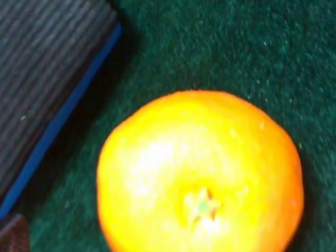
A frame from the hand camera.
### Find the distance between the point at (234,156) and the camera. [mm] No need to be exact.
133 millimeters

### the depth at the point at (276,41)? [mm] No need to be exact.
183 millimeters

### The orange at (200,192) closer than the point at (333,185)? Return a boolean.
True

